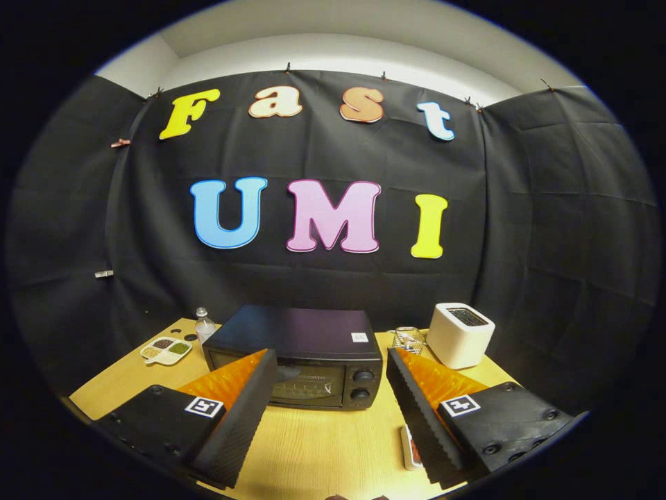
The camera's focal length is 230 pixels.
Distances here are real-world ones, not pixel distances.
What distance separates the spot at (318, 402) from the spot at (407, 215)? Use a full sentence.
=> A straight line from the spot at (318, 402) to the spot at (407, 215) would be 0.824m long.
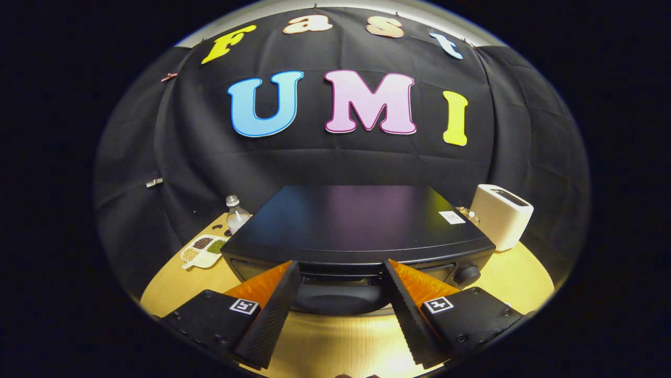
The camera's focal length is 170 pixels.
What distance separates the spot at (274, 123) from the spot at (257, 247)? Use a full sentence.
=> A straight line from the spot at (274, 123) to the spot at (257, 247) would be 0.566m long.
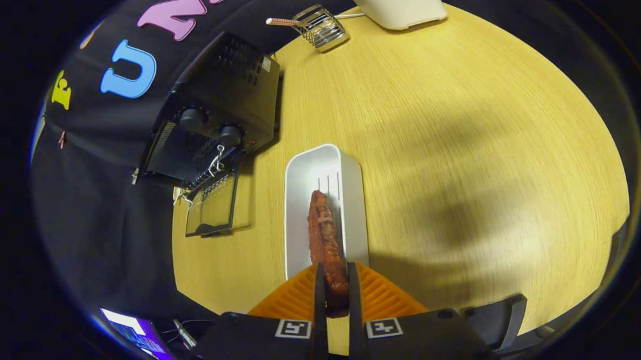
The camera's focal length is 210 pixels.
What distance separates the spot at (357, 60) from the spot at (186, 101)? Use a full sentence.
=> A straight line from the spot at (357, 60) to the spot at (186, 101) would be 0.273m long.
